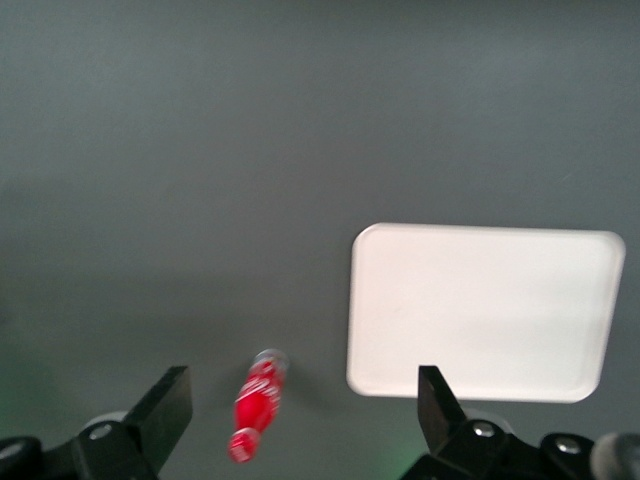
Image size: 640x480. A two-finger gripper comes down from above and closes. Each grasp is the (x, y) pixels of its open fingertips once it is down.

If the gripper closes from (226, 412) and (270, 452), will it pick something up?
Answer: Yes

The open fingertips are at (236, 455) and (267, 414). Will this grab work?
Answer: Yes

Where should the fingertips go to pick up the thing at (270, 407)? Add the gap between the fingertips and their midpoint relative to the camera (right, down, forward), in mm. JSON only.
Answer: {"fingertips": [[232, 406], [270, 454]], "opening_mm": 83, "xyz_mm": [-91, 239, 480]}

